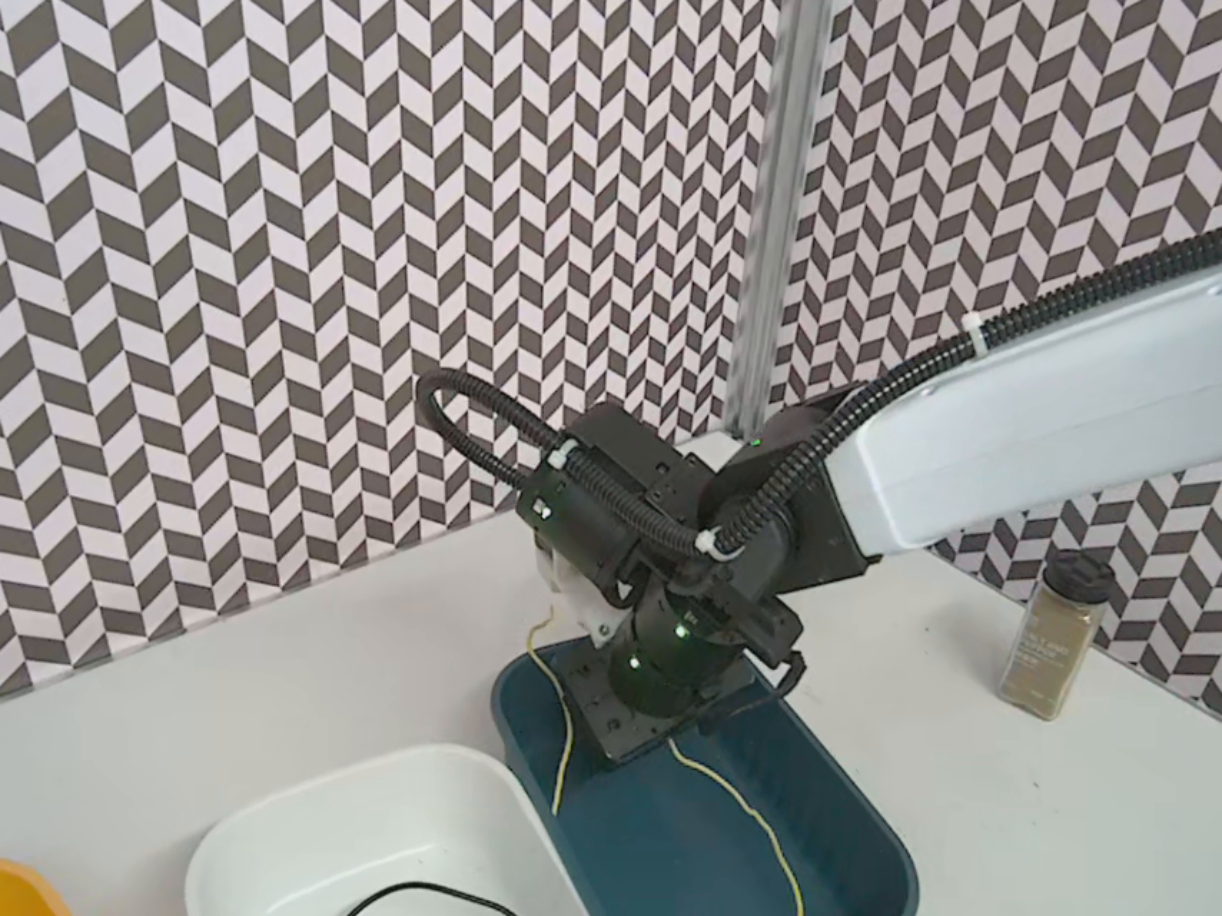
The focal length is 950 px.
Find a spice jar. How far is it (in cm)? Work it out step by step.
Location: (1052, 641)
Edge pixels: (1017, 708), (1094, 554)
Apparent size = sqrt((1094 - 1017)**2 + (708 - 554)**2) = 172 px
Physical size ~ 11.5 cm
Depth = focal length * physical size / apparent size = 950 * 11.5 / 172 = 63.5 cm
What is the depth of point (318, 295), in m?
0.66
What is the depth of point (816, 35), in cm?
80.6
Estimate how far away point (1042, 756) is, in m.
0.67
